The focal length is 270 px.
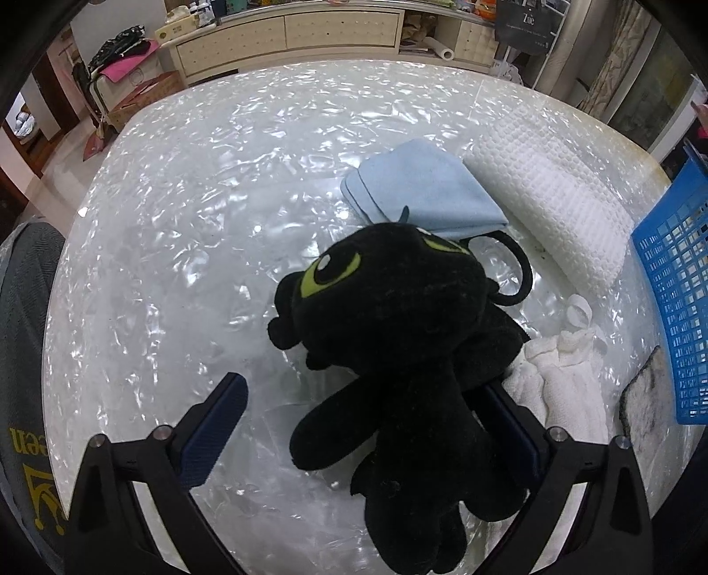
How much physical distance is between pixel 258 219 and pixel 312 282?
0.273 ft

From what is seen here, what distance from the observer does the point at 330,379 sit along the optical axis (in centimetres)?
11.6

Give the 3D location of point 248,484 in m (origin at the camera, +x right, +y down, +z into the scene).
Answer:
(-0.051, 0.087, 0.095)

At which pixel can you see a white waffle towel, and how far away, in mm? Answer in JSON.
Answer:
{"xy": [558, 199], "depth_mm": 121}

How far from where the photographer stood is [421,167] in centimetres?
14.4

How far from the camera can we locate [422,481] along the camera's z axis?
6.1cm

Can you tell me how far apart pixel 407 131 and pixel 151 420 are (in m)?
0.26

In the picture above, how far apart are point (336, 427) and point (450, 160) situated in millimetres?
158

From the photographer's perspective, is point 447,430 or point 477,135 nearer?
point 447,430

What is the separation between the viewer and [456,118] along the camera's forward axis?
19.4cm

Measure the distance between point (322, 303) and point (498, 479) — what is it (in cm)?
8.3

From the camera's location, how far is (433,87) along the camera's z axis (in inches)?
8.49

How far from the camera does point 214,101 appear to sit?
0.20m

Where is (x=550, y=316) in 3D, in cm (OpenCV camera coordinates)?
(11.4, 1.2, 13.0)

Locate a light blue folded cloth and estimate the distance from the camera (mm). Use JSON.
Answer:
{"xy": [421, 190], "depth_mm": 136}

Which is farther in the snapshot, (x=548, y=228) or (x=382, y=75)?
(x=382, y=75)

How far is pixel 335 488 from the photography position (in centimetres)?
9.8

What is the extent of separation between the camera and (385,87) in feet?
0.68

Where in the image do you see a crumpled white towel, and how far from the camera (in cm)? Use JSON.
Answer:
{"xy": [567, 376], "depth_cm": 9.5}

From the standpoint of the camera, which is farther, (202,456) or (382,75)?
(382,75)
